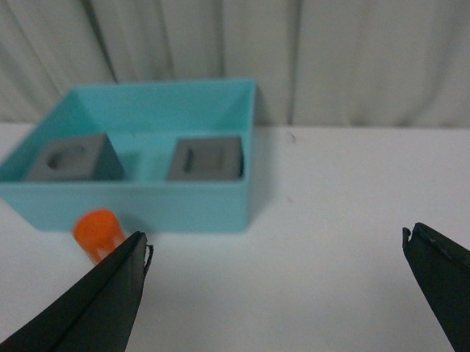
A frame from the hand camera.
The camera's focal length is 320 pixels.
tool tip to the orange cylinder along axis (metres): 0.173
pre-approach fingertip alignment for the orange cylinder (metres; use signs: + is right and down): (-0.153, +0.161)
